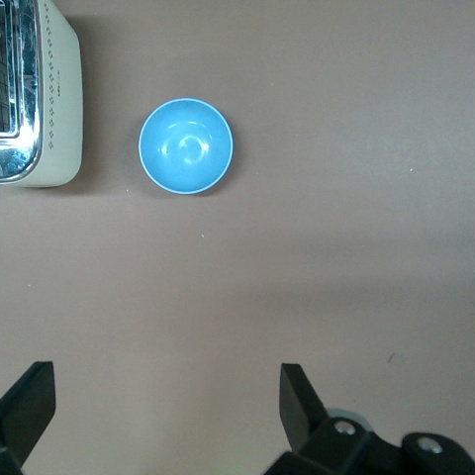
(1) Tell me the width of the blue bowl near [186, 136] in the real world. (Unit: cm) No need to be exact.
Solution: 14 centimetres
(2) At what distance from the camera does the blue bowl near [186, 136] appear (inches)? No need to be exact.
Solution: 23 inches
